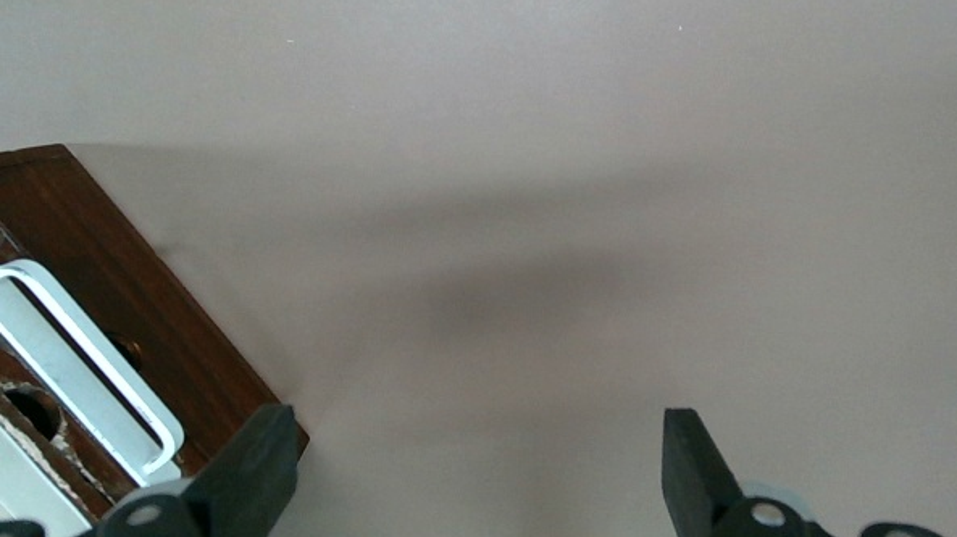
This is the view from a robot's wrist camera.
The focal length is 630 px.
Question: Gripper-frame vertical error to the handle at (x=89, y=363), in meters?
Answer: down: 0.107 m

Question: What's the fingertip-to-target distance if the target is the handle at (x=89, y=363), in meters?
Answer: 0.380 m

